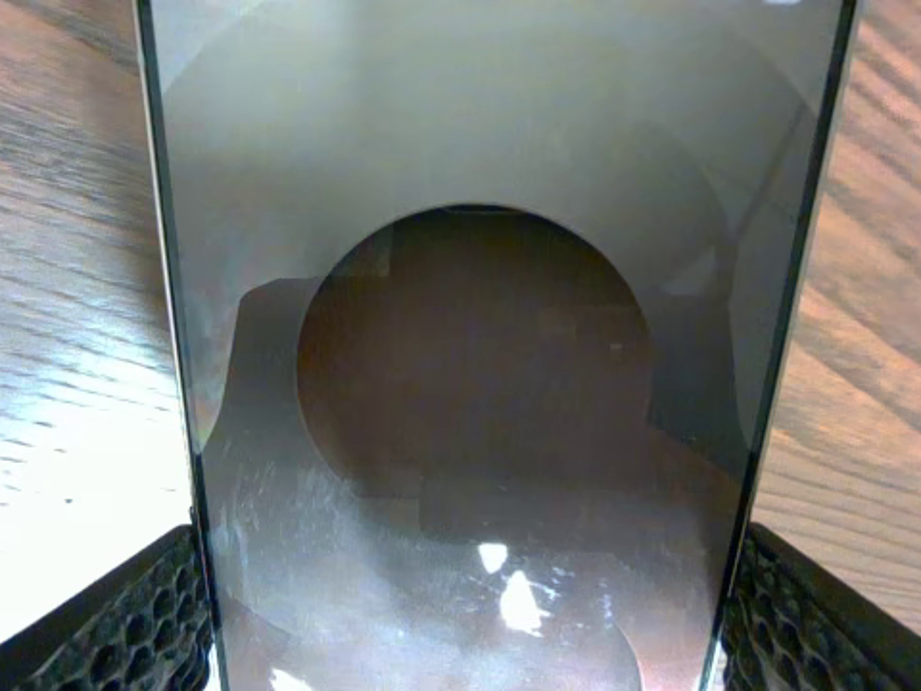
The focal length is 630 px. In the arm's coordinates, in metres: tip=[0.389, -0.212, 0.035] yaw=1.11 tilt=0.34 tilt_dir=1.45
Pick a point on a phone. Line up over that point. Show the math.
Phone: pixel (486, 189)
Where the gripper would land: (449, 567)
Error right in the image ≈ 0.002 m
Error up in the image ≈ 0.057 m
Image right, in the arm's axes = (cos(yaw), sin(yaw)) = (cos(1.11), sin(1.11)) = (0.445, 0.896)
Image up, in the arm's axes = (-sin(yaw), cos(yaw)) = (-0.896, 0.445)
Move = error right * image right + error up * image up = 0.002 * (0.445, 0.896) + 0.057 * (-0.896, 0.445) = (-0.050, 0.027) m
New position = tip + move = (0.389, -0.212) + (-0.050, 0.027) = (0.339, -0.185) m
Length of the move = sqrt((-0.050)^2 + 0.027^2) = 0.057 m
Lined up already (within 0.02 m)? 0.057 >= 0.02, so no
